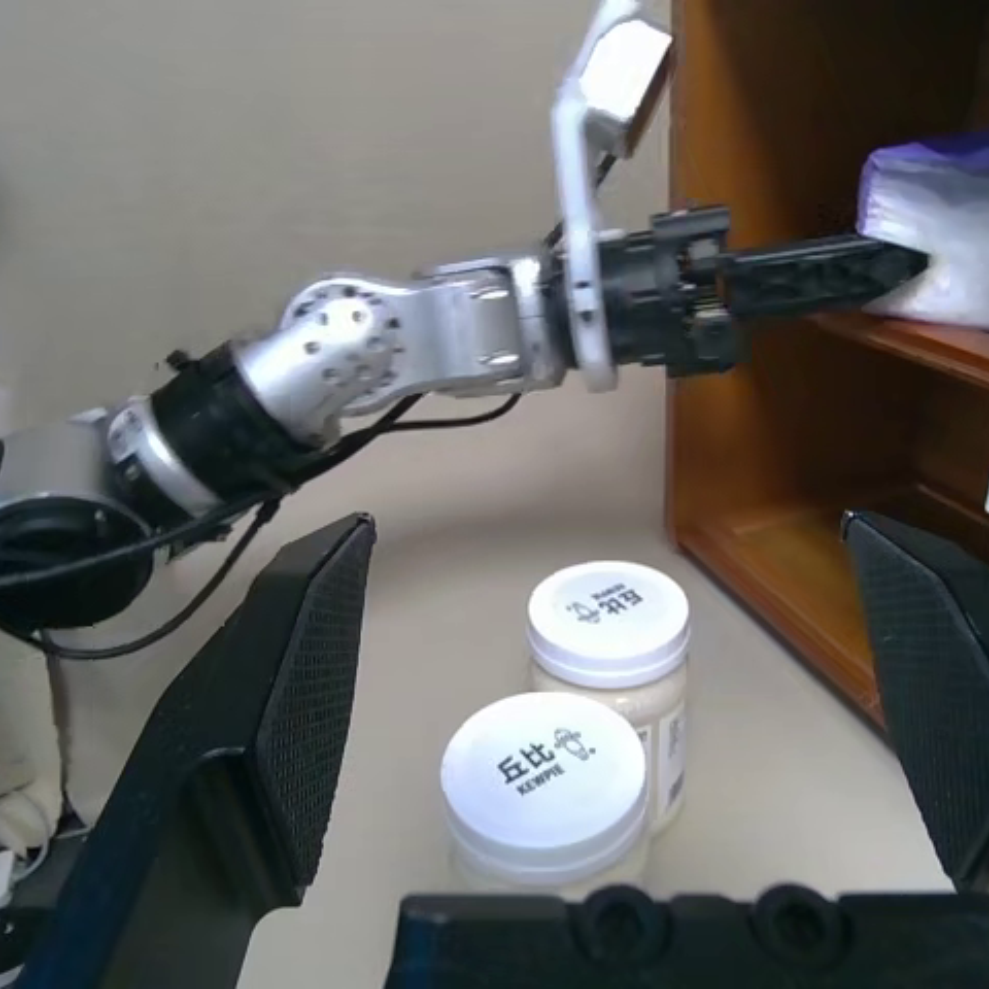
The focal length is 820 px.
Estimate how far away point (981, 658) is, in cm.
7.5
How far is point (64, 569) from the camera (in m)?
0.301
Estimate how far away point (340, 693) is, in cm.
9.2
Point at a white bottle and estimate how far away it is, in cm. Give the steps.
Location: (542, 773)
Edge pixels: (446, 798), (646, 792)
Size in the image = √((646 − 446)² + (798 − 792)²) = 200 px
True size ≈ 5.3 cm
Distance from the camera = focal length × true size / size in the image = 820 × 5.3 / 200 = 21.7 cm
